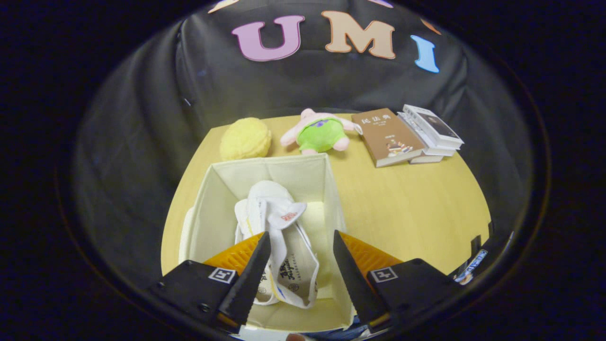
Given the round yellow plush located at x=245, y=138 and the wooden table located at x=416, y=208, return the one farther from the camera.

That's the round yellow plush.

How much is the distance from the round yellow plush located at x=245, y=138 to the wooden table located at x=416, y=208? Roughly is fine.

Somewhere around 519 mm.

Say whether the brown book located at x=388, y=137 sits closer to the lens than the open cream fabric storage box located at x=285, y=171 does. Return a boolean.

false

distance camera the spot at x=395, y=267
Roughly is fine.

About 64 mm.

At what distance from the camera does the spot at x=382, y=140 appear? Roughly is fine.

Maybe 434 mm.

Give the depth of the spot at x=422, y=240 relative to the camera. Roughly is fine.

Approximately 268 mm.

Please tell me the depth of the spot at x=254, y=258 as seen from the camera. Roughly is fine.

The camera is 93 mm from the spot at x=254, y=258.

